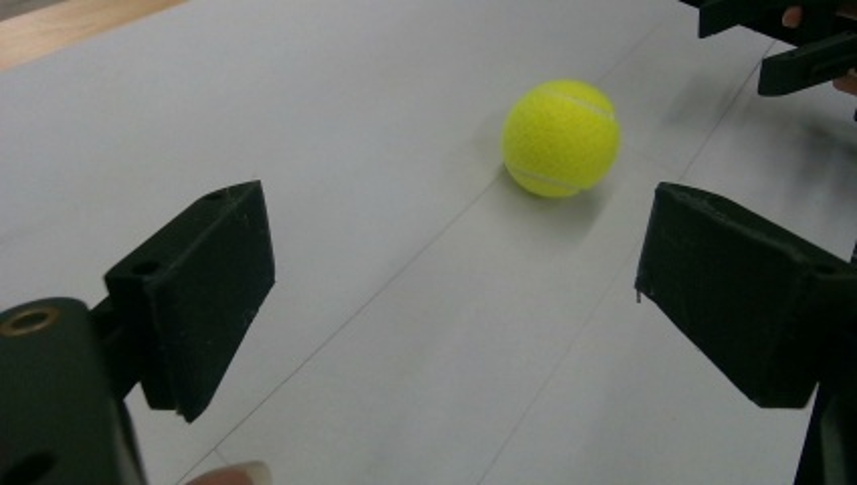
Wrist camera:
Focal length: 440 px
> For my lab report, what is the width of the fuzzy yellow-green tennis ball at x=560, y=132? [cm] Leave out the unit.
6.2
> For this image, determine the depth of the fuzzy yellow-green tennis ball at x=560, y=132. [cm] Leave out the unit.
22.8
